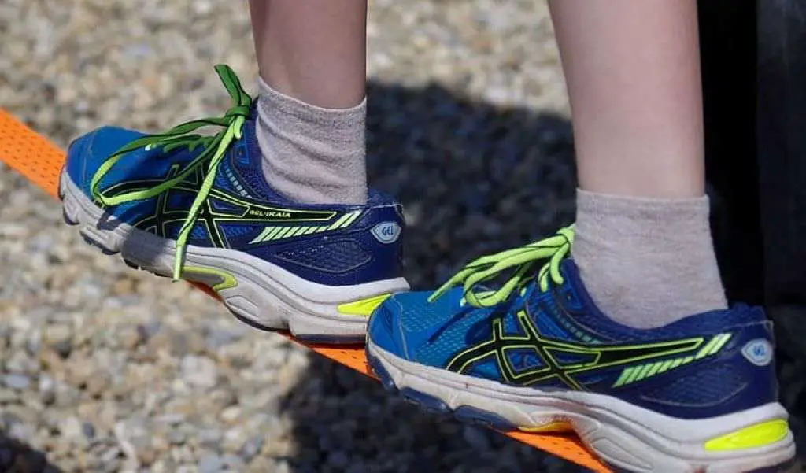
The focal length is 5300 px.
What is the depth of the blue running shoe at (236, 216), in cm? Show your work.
Opposite edges: (96, 128), (362, 341)
True size parallel to the image plane ≈ 19.8 cm
Apparent size = √((362 − 96)² + (341 − 128)²) = 341 px
Depth = focal length × true size / apparent size = 5300 × 19.8 / 341 = 307.7 cm
